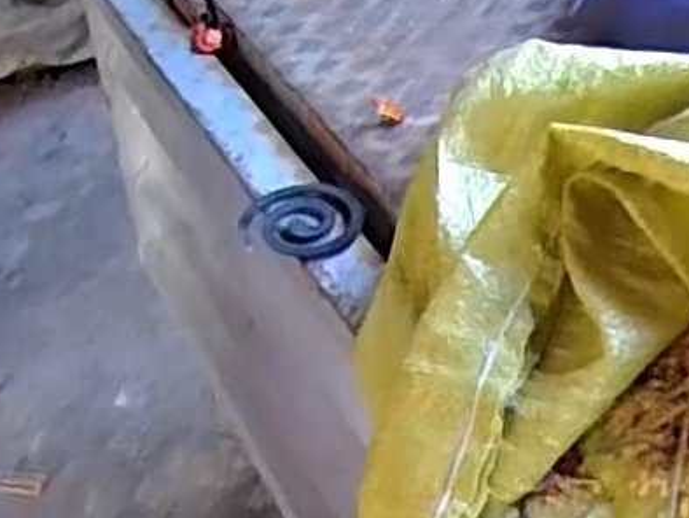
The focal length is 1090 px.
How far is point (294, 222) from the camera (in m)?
0.574
